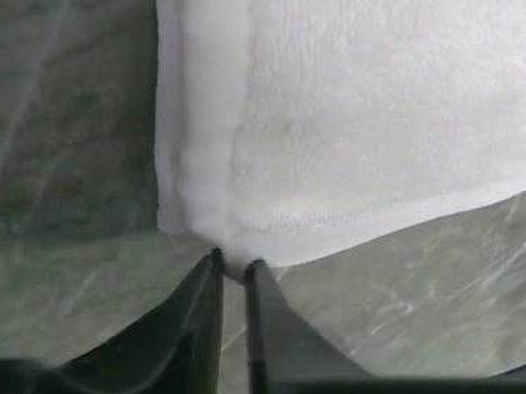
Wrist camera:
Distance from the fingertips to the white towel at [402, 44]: 2.9 inches.
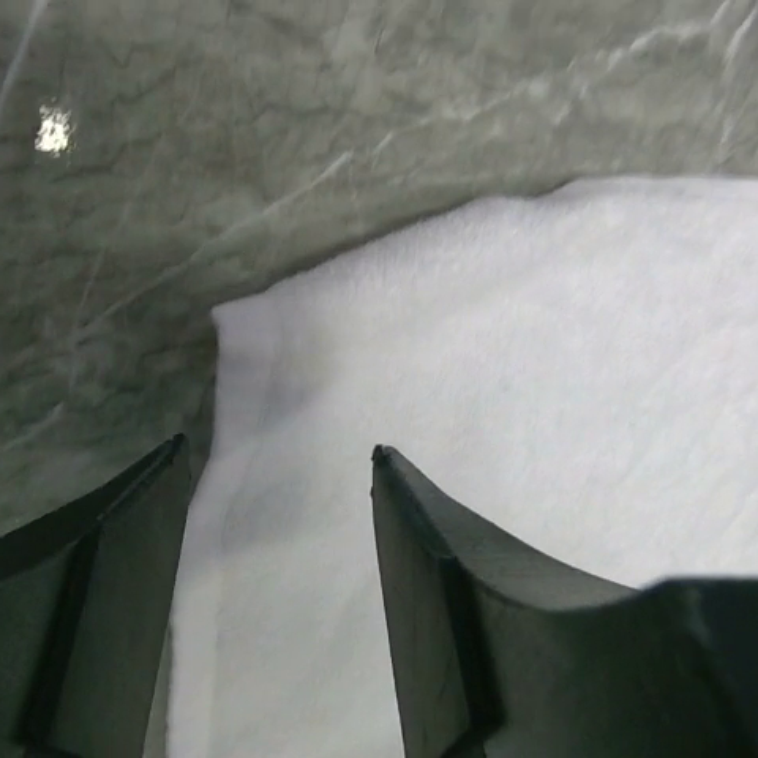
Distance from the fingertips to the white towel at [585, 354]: 6.4 inches.
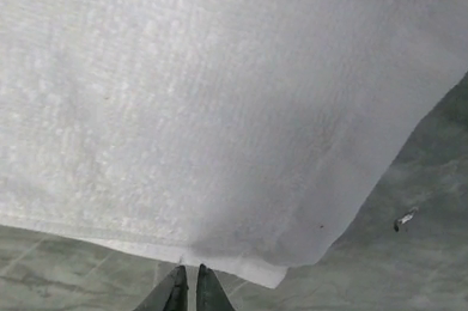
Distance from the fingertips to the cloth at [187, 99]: 2.3 inches.
